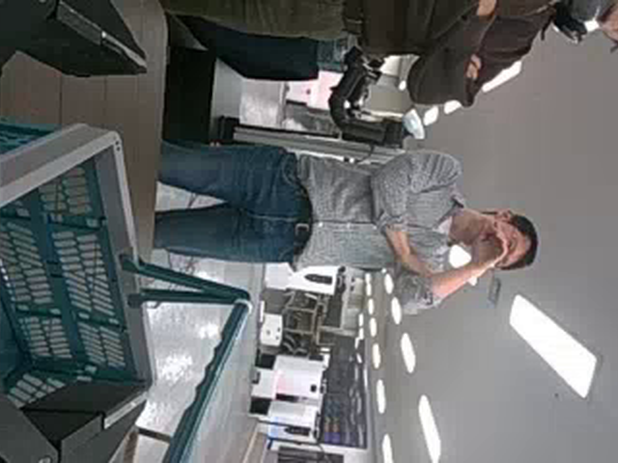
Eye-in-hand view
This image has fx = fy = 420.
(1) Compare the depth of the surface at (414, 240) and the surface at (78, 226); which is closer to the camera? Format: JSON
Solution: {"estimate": "surface at (78, 226)"}
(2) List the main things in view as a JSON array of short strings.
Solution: ["teal and grey crate", "man in a patterned shirt and jeans", "other people, partly in view", "black robot arm or similar equipment", "ceiling lights", "white machines in the background", "black gripper parts"]
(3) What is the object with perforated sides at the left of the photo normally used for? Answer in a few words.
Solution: Holding and carrying things
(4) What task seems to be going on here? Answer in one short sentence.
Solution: A robot or hand-held gripper seems to be working near a crate while people stand nearby, but the exact task isn't clear.
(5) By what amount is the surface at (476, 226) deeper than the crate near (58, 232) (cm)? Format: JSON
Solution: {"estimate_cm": 94}
